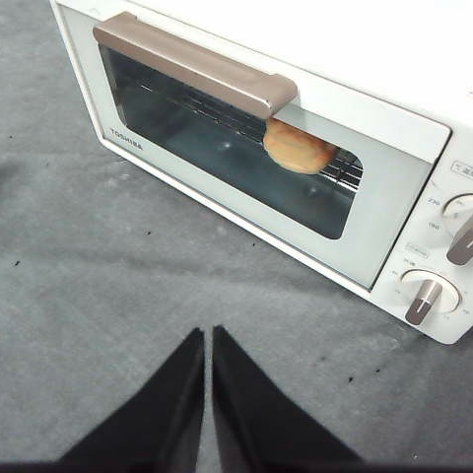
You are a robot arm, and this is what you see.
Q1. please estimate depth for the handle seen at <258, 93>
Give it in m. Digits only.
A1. 0.230

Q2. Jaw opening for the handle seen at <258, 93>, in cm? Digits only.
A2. 2.4

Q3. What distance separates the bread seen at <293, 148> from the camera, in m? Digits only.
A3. 0.313

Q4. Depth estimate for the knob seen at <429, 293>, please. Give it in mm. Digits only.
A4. 271

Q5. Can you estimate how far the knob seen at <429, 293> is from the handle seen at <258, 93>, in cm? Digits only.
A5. 15.9

